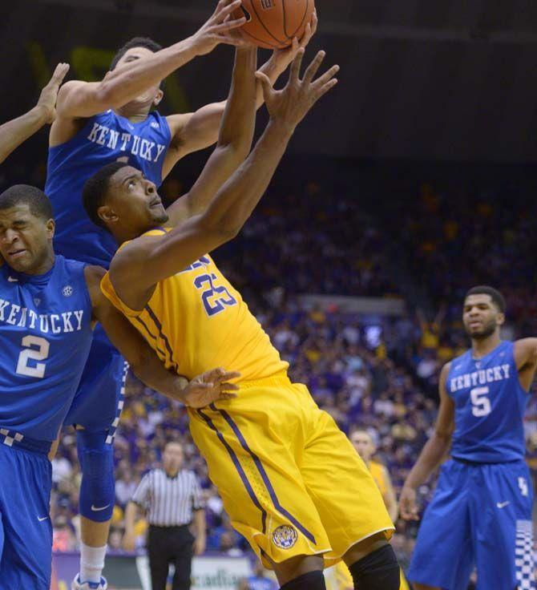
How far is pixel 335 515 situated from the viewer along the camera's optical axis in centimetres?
377

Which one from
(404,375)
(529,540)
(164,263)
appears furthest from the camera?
(404,375)

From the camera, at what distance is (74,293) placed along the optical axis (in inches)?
156

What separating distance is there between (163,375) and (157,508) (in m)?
5.73

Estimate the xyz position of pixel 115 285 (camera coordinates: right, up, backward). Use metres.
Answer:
(-0.59, 0.04, -3.76)

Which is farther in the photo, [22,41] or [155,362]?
[22,41]

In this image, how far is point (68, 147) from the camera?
4660 millimetres

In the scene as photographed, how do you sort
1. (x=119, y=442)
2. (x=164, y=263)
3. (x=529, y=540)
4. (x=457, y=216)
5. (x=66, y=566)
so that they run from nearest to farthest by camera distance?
(x=164, y=263) → (x=529, y=540) → (x=66, y=566) → (x=119, y=442) → (x=457, y=216)

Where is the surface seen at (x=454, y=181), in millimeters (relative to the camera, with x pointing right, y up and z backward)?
(4488, 2731, -23422)

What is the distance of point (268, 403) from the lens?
3.78m

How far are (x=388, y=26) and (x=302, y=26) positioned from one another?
15.7 m

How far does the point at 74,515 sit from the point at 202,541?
1.97 meters

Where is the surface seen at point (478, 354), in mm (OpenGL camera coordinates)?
(1473, -420, -6836)

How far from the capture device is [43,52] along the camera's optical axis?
755 inches

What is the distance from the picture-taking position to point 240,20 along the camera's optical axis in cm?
383

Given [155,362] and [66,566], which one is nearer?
[155,362]

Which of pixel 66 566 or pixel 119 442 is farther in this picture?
pixel 119 442

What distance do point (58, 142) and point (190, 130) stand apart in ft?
2.37

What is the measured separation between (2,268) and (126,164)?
2.29 feet

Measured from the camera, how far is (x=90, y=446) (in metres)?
4.85

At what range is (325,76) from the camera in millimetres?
3309

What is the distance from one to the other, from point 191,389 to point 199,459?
10.4 m

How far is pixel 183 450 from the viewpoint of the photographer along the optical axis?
13.6 m
